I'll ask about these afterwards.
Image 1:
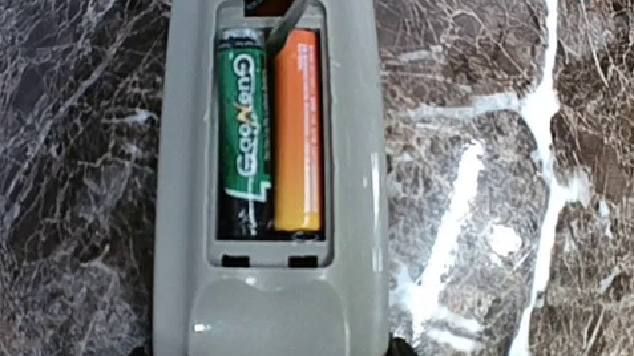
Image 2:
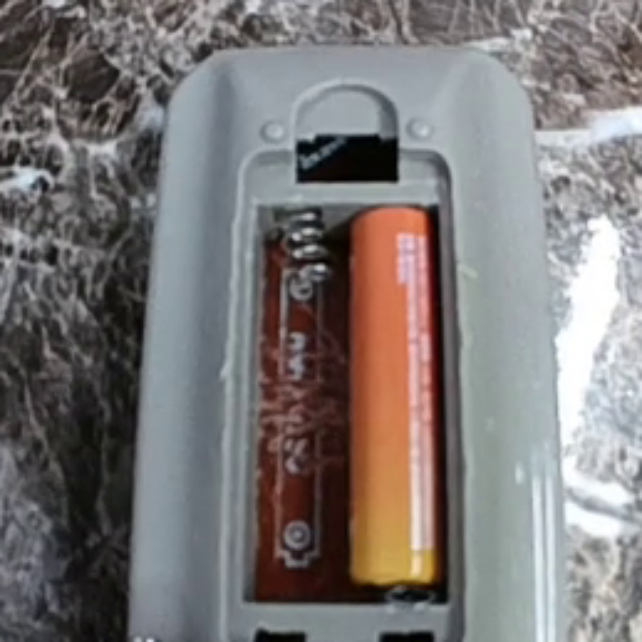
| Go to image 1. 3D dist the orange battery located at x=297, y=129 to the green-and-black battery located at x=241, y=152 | 0.5 in |
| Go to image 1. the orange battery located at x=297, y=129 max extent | 1.7 in |
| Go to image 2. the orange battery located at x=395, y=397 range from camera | 3.3 in |
